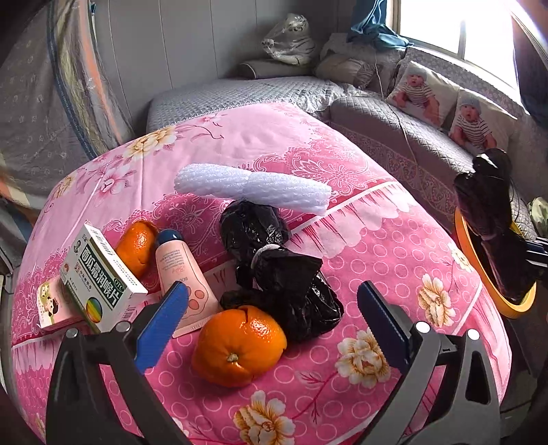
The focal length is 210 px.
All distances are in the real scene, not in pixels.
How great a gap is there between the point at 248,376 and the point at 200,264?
116mm

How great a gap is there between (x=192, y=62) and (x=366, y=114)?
1.393 meters

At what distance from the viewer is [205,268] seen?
0.188 metres

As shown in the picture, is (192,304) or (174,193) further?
(174,193)

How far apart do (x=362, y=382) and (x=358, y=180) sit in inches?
8.72

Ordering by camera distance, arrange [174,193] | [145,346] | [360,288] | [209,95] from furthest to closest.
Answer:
[209,95] → [174,193] → [360,288] → [145,346]

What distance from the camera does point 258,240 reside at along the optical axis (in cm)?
16.6

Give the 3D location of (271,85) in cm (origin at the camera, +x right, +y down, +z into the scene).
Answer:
(-1.4, -86.7, 113.3)

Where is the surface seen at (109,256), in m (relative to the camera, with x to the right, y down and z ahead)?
(-0.144, 0.030, 0.141)

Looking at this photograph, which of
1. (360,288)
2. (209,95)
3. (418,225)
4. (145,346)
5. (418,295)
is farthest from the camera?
(209,95)

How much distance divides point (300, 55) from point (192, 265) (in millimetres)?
1891

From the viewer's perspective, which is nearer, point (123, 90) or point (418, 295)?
point (418, 295)

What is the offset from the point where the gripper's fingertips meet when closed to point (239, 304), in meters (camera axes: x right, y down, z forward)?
(-0.025, 0.026, 0.017)

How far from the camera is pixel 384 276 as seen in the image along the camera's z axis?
163 millimetres

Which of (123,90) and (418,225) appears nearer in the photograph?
(418,225)

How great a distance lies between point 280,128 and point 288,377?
1.174 ft

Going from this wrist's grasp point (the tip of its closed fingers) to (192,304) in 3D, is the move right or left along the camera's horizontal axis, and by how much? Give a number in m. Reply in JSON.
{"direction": "left", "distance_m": 0.067}

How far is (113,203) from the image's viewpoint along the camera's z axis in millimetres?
252

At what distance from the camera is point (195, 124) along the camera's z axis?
39.6cm

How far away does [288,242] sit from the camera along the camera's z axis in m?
0.199

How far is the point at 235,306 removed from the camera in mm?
149

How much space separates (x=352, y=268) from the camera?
0.571 feet

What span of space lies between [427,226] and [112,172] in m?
0.507

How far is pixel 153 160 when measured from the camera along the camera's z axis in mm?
318

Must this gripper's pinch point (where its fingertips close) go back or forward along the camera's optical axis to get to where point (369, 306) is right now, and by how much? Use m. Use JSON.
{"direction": "back", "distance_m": 0.036}

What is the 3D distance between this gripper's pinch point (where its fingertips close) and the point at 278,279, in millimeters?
10

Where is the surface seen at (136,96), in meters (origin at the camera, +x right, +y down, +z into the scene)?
(-1.080, -0.994, 1.171)
